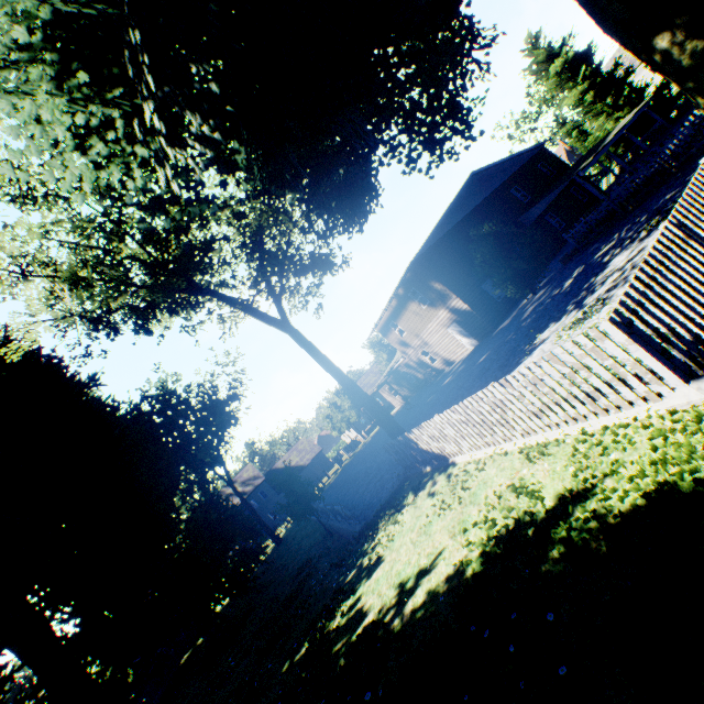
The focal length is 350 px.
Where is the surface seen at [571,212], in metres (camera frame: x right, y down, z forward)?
(18.09, -11.47, 29.02)

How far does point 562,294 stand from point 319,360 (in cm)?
1203

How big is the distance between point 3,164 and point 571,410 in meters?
14.4

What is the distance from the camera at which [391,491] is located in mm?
12586

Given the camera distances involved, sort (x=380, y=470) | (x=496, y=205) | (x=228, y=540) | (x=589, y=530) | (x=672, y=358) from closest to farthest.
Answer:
(x=589, y=530)
(x=672, y=358)
(x=380, y=470)
(x=228, y=540)
(x=496, y=205)

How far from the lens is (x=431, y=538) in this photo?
22.9 feet

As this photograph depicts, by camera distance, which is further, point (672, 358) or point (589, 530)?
point (672, 358)

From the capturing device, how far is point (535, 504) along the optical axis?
5008mm

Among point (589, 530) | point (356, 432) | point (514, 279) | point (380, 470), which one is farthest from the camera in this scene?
point (356, 432)

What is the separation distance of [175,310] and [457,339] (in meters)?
19.7

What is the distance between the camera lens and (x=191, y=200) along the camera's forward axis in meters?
14.4

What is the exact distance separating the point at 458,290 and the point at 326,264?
29.5 ft

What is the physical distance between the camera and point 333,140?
1650 centimetres

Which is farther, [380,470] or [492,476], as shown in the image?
[380,470]

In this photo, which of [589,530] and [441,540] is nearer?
[589,530]

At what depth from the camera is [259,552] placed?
21922 mm

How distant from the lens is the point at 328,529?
20.8 meters

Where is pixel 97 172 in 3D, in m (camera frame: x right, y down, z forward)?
(-7.29, -5.15, 10.08)

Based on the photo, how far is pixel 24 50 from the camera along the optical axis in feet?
22.9

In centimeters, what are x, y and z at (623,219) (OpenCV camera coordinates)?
(1218, -595, 1581)

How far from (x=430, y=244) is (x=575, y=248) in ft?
28.5

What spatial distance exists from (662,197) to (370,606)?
1637 centimetres

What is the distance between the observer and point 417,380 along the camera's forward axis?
110 ft
